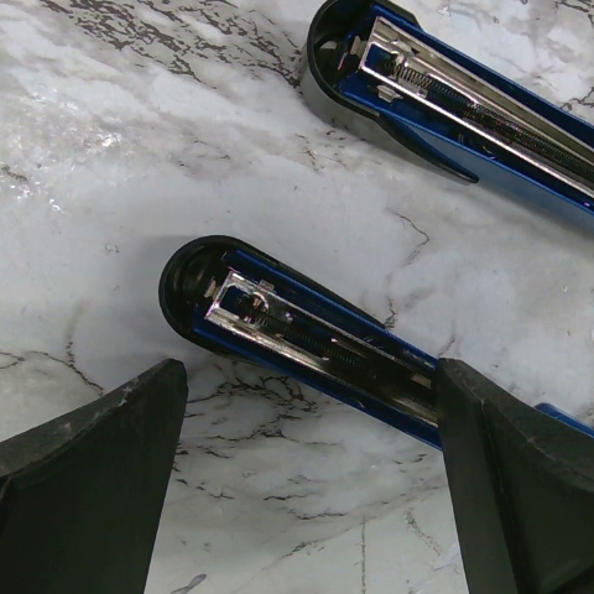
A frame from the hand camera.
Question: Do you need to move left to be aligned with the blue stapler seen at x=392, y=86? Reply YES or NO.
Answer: NO

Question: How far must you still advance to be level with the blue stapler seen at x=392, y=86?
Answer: 0.042 m.

